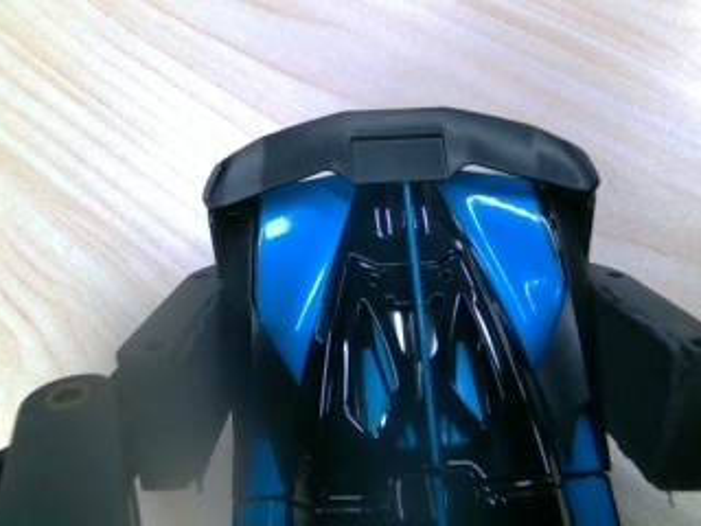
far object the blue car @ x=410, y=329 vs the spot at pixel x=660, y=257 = The spot at pixel x=660, y=257.
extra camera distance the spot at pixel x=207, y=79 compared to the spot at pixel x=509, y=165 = 0.066m.
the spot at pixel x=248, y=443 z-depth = 0.072m.
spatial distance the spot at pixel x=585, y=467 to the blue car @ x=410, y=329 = 0.031m.
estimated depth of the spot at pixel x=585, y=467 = 0.067m.
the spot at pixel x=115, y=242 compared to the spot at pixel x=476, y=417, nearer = The spot at pixel x=476, y=417.
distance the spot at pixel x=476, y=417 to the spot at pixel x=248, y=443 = 0.034m.
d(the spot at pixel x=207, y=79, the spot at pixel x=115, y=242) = 0.053m.
